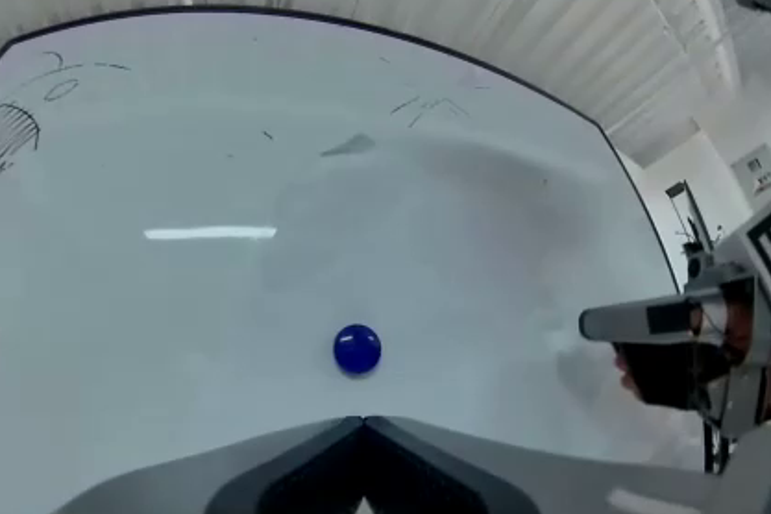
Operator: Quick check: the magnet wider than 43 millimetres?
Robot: no
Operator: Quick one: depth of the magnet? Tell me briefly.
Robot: About 160 millimetres from the camera.
